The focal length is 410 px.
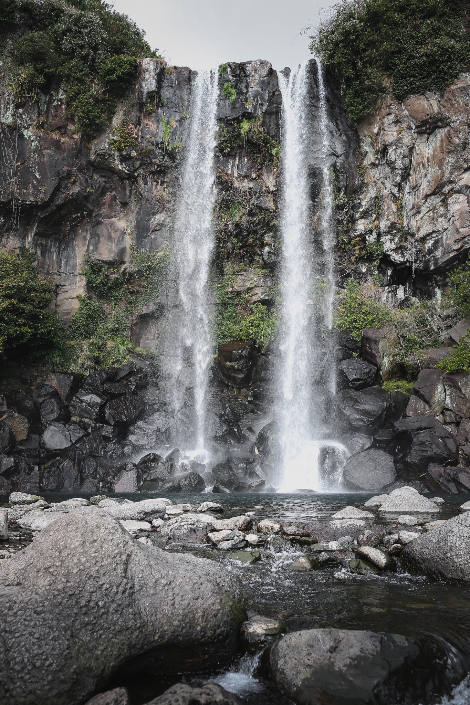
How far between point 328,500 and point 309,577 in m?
6.65

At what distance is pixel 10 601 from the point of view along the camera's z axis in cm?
292

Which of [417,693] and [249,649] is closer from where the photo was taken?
[417,693]

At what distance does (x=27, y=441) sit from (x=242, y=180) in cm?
1759

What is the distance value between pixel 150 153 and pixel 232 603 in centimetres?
2424

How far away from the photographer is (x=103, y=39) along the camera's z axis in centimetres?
2305

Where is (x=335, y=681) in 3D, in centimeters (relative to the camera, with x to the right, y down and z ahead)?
(70, 228, 284)

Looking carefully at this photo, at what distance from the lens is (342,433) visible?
16.2 metres

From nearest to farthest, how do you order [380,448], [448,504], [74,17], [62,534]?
[62,534], [448,504], [380,448], [74,17]

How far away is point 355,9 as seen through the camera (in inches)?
891

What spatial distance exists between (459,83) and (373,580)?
24.2m

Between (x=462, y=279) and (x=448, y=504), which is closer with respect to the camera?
(x=448, y=504)

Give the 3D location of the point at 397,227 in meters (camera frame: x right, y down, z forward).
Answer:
(8.67, -6.69, 21.92)

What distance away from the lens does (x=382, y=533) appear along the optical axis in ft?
20.7

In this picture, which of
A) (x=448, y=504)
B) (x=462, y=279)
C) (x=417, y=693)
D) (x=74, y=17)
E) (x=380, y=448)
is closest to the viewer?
(x=417, y=693)

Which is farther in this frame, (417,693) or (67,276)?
(67,276)

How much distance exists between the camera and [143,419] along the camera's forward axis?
19.6 m

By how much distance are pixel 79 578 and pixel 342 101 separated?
26838 mm

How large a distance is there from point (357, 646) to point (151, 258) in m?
22.9

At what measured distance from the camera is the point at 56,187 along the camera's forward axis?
22.1 meters

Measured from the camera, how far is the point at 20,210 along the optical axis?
2173 cm

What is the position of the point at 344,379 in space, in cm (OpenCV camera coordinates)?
(498, 121, 1867)

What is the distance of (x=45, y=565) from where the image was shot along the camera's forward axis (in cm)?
316
